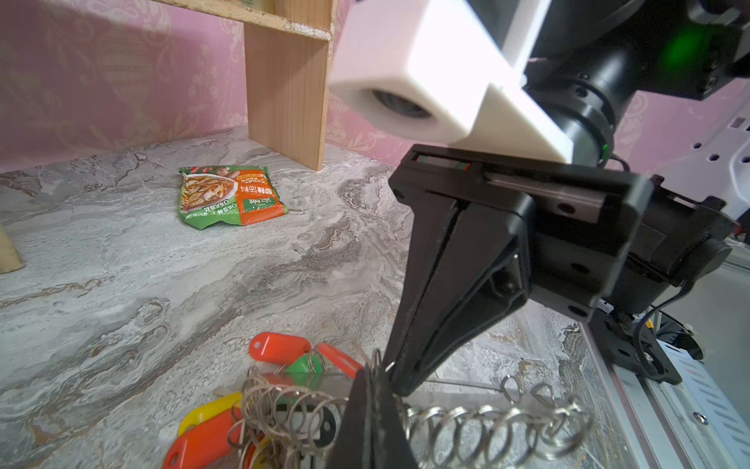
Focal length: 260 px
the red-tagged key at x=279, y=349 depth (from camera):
20.9 cm
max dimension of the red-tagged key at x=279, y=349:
4.5 cm
